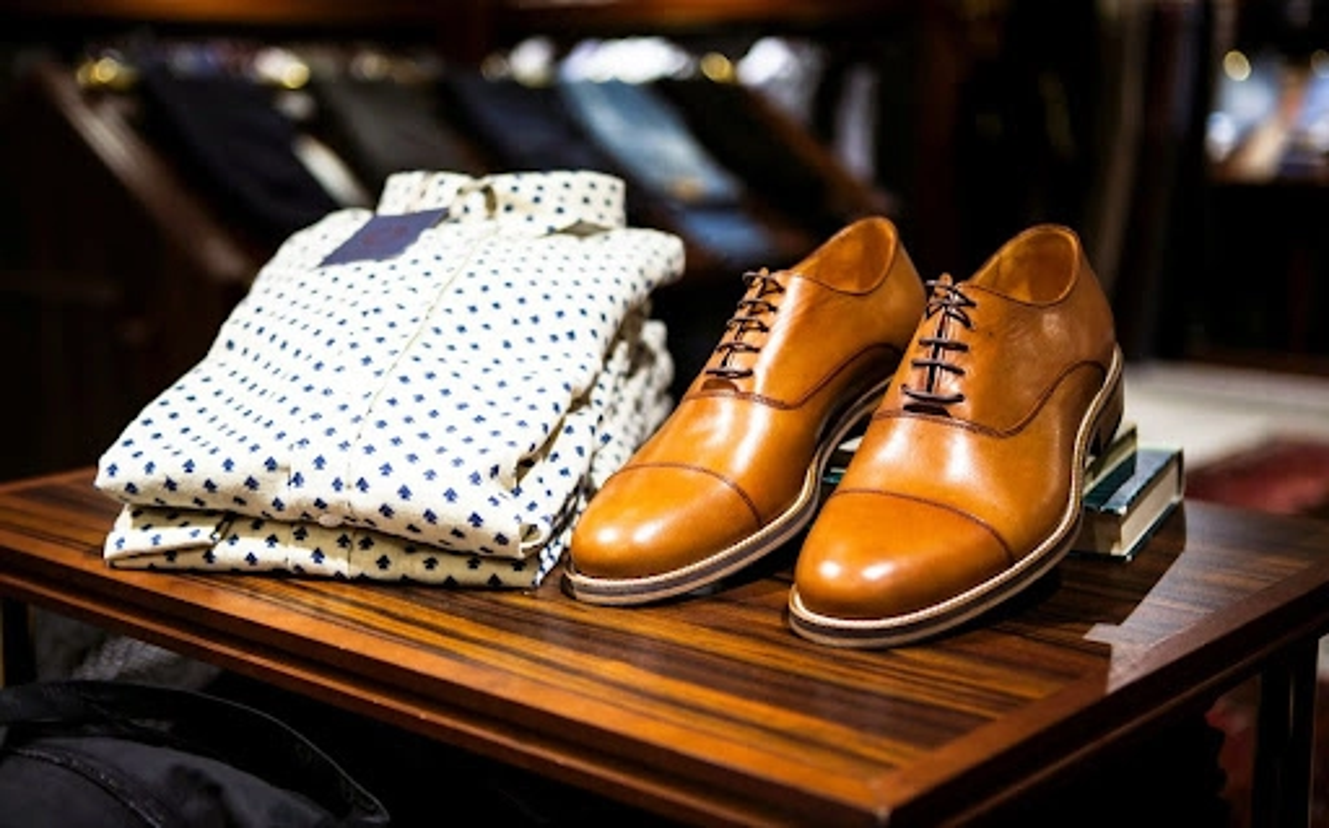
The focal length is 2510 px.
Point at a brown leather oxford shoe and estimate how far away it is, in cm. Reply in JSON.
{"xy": [966, 455], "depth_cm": 131.8}
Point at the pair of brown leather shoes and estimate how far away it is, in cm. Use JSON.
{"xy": [917, 458], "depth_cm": 132.1}
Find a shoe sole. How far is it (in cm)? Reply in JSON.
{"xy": [992, 587], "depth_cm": 129.4}
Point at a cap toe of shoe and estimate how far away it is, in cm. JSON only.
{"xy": [891, 556], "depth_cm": 126.6}
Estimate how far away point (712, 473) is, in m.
1.35
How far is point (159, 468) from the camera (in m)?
1.41
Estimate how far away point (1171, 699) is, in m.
1.27
